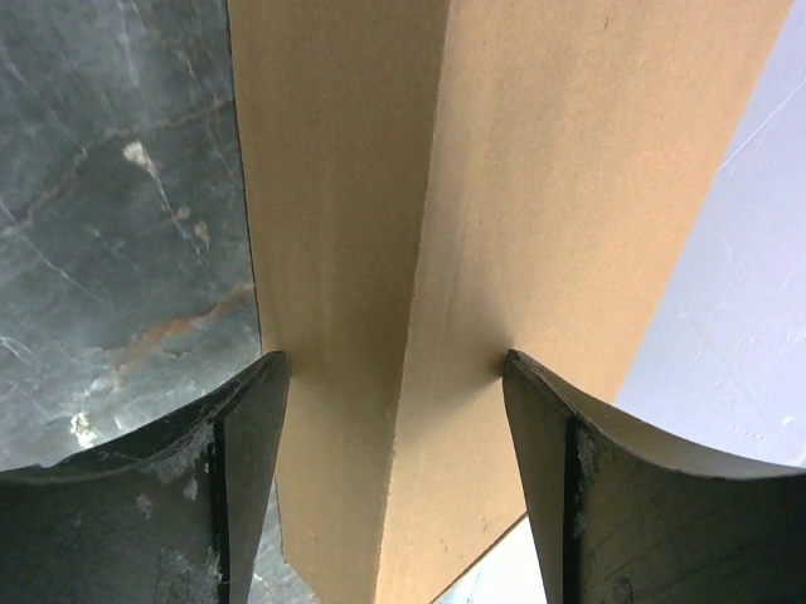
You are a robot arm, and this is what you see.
Input: How far away does the cardboard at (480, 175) sit from the point where this was shot?
Output: ~10.3 centimeters
Input: Is the cardboard sitting left or right of the fingertips?
Output: right
